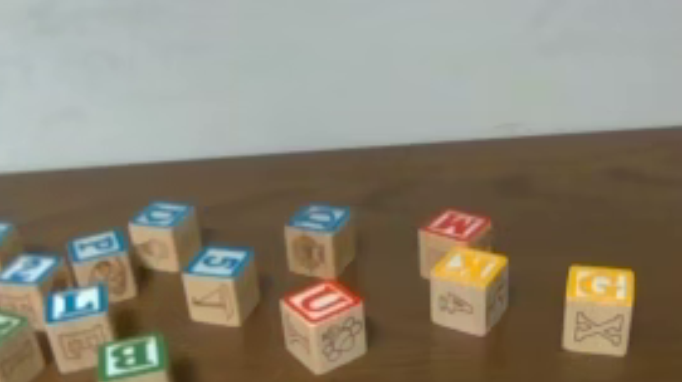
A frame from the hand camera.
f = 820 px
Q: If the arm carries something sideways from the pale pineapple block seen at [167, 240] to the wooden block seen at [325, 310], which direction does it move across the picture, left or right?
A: right
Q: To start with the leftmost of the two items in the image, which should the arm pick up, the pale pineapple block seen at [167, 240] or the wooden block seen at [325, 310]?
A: the pale pineapple block
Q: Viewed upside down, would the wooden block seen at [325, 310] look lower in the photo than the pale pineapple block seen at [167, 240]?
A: no
